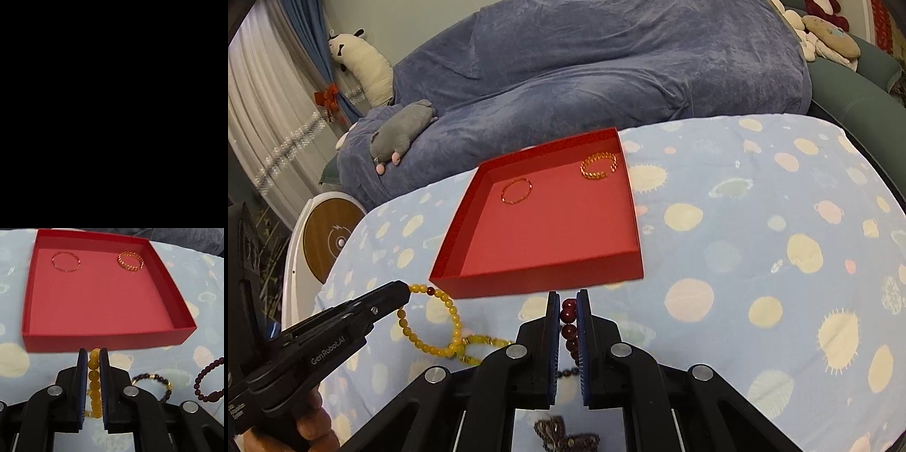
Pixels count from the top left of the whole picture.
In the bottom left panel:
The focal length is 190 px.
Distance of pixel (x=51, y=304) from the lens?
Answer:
28.4 cm
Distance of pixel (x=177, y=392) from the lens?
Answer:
26.5 cm
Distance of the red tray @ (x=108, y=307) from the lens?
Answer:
31.1 cm
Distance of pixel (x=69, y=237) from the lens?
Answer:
33.7 cm
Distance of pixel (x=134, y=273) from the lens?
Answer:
37.3 cm
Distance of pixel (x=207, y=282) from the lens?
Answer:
43.5 cm
